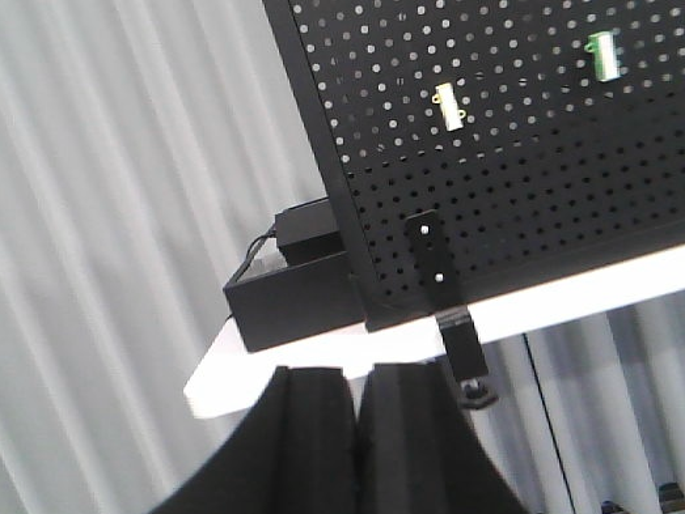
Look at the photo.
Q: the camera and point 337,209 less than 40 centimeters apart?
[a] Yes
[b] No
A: [b]
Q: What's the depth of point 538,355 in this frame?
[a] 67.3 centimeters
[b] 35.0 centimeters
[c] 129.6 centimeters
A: [c]
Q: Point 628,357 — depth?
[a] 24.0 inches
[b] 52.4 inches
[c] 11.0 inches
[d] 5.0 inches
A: [b]
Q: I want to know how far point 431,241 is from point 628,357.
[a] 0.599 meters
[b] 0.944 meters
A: [b]
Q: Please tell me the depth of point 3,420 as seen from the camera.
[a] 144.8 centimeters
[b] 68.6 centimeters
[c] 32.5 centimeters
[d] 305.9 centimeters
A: [a]
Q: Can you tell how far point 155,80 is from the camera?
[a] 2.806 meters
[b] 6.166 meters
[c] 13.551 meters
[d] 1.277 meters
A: [d]
